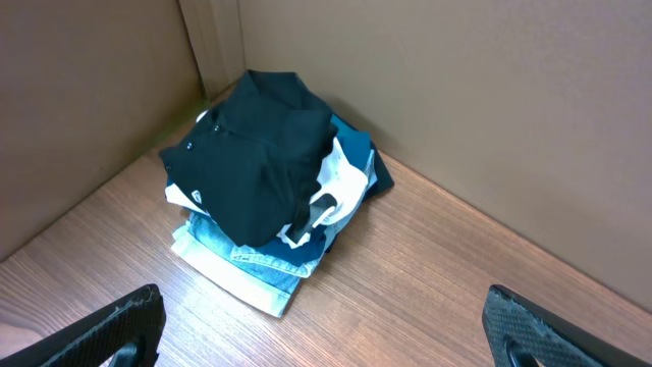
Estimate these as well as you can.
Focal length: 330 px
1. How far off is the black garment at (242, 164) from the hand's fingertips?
31.3 centimeters
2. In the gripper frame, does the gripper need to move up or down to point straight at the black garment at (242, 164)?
down
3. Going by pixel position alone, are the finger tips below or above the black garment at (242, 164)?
below
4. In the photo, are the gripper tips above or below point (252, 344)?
above
